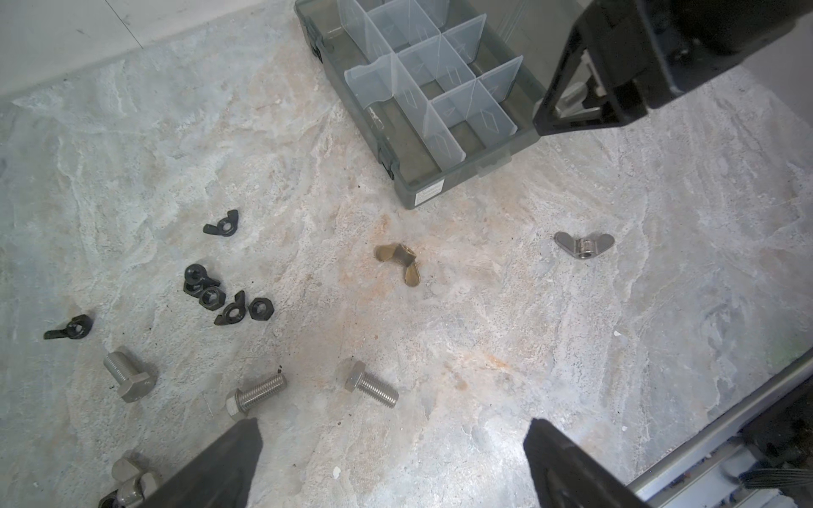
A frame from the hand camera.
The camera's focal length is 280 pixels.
1. If a cover slid in from the right edge of the image, would the silver wing nut seen at (x=582, y=244) be hidden before or after the brass wing nut seen at (x=404, y=254)?
before
2. If the silver wing nut seen at (x=582, y=244) were pushed toward the left edge of the photo, would it get horizontally farther from the brass wing nut seen at (x=404, y=254)?
no
